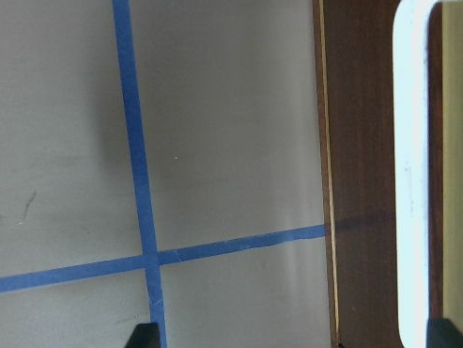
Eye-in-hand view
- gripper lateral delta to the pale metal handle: Right 1.8 inches.
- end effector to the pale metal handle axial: 0.7 inches.
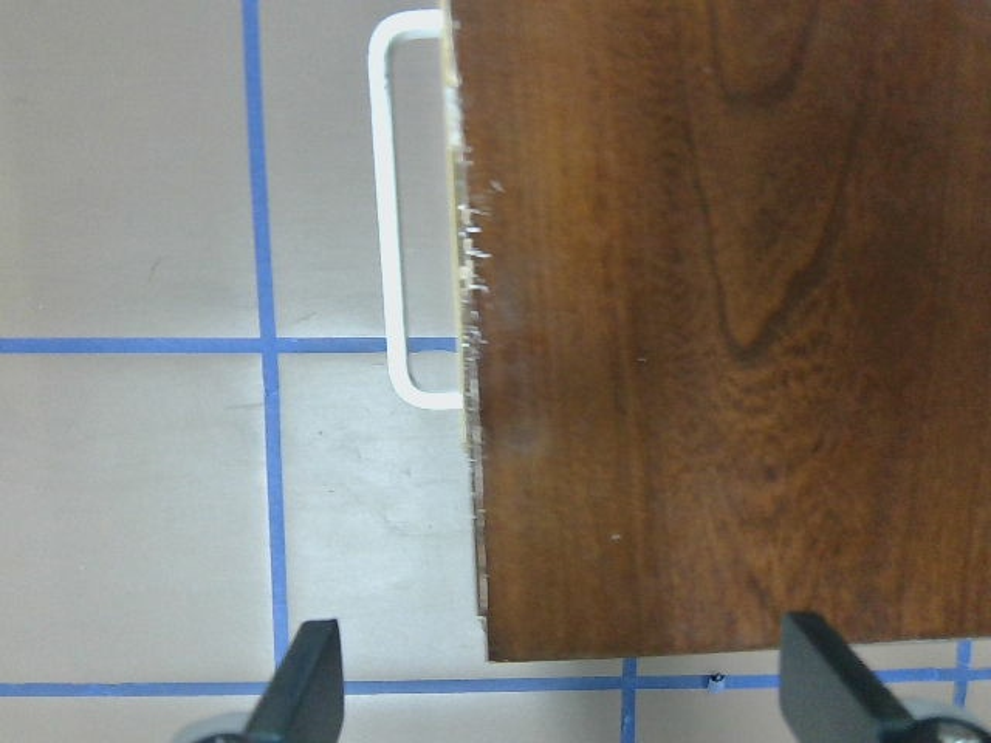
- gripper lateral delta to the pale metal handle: Left 1.9 inches.
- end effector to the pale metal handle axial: 6.2 inches.
